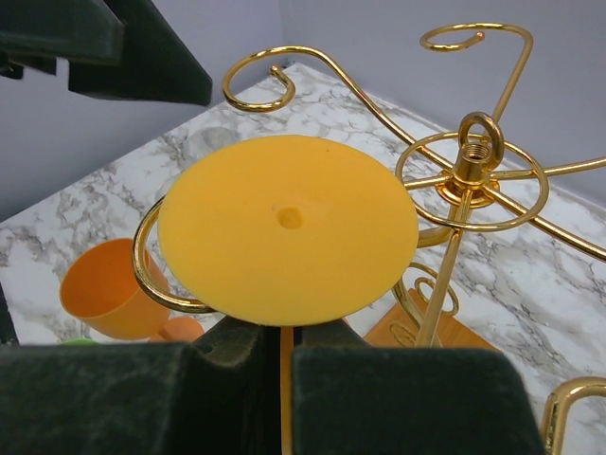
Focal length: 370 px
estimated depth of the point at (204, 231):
10.0 centimetres
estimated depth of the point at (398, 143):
64.6 centimetres
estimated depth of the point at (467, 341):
40.1 centimetres
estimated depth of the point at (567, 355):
39.9 centimetres
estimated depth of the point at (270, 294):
8.8 centimetres
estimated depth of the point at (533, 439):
2.9 centimetres
